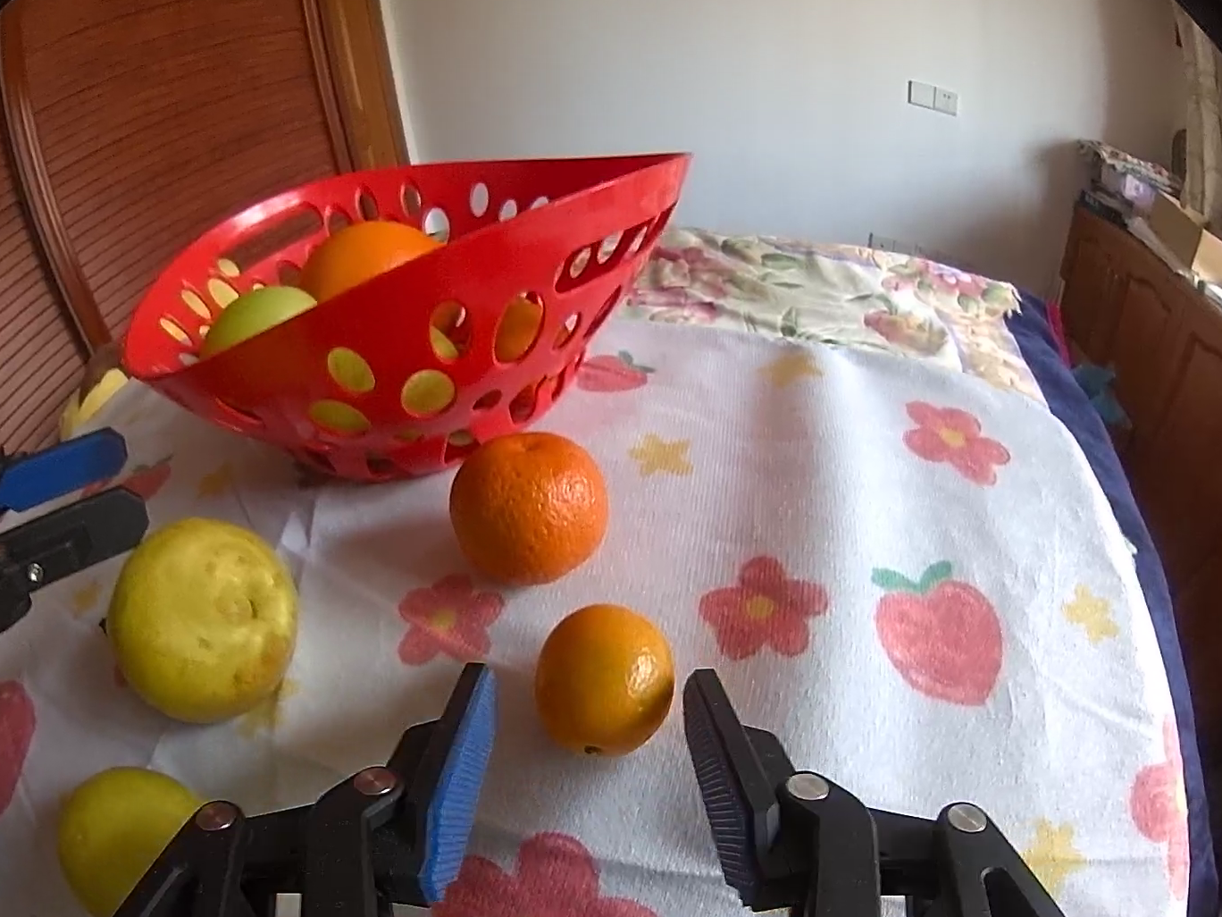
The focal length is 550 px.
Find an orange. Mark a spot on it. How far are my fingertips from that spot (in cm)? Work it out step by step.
Where the fingertips would meet: pixel (592, 688), depth ≈ 12.9 cm
Orange: pixel (531, 498), depth ≈ 14.2 cm
Ahead = object depth - fingertip depth = 14.2 - 12.9 = 1.3 cm
Right of the fingertips ≈ -1.6 cm
Down from the fingertips ≈ -4.6 cm
Distance = sqrt(ahead^2 + right^2 + down^2) = sqrt(1.3^2 + (-1.6)^2 + (-4.6)^2) = 5.0 cm
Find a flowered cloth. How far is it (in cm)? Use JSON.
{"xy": [898, 567], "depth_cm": 15.6}
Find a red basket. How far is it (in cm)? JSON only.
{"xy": [565, 231], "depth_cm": 11.3}
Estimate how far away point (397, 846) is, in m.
0.068
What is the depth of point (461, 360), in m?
0.137
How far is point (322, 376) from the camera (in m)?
0.121
